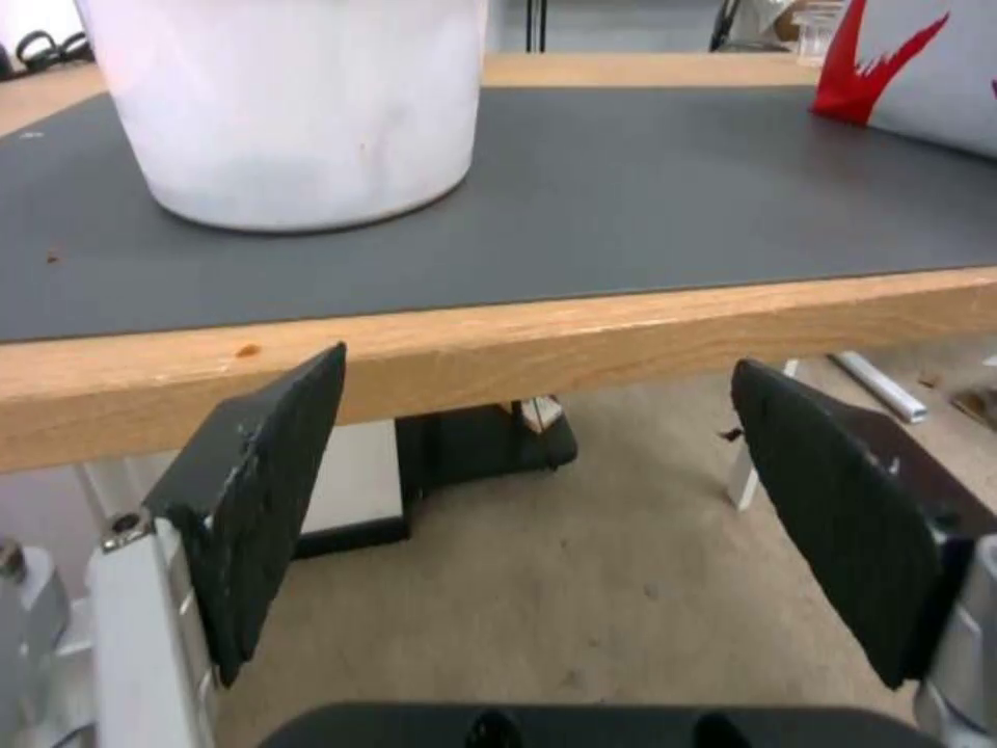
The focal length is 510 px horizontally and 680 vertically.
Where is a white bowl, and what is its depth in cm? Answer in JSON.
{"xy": [286, 104], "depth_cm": 22.1}
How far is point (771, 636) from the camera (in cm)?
98.8
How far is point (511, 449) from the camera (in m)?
1.288
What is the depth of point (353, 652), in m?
0.957
